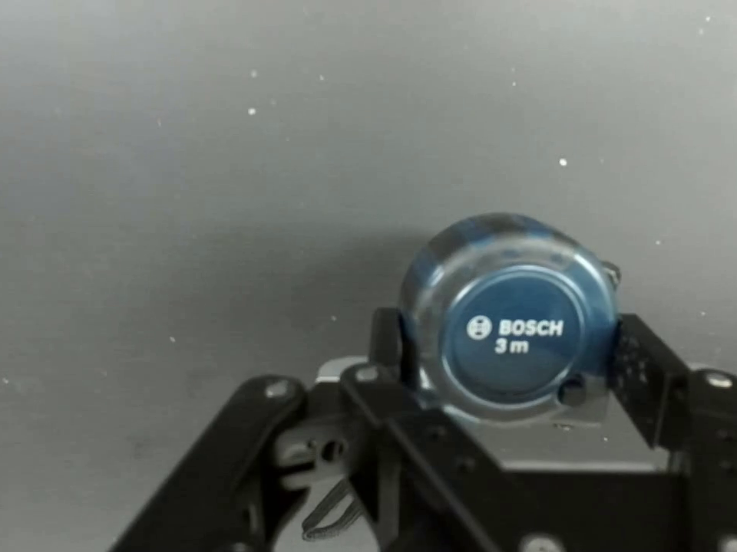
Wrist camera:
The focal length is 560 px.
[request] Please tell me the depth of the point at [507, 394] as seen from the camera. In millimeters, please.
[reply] 149
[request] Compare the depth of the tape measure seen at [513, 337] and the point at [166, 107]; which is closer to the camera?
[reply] tape measure seen at [513, 337]
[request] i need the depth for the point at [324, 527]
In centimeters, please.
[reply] 25.5
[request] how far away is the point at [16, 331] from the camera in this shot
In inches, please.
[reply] 9.1
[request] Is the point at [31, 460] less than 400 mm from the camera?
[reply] Yep.
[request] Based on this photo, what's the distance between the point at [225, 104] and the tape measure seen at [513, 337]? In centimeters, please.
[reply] 13.7
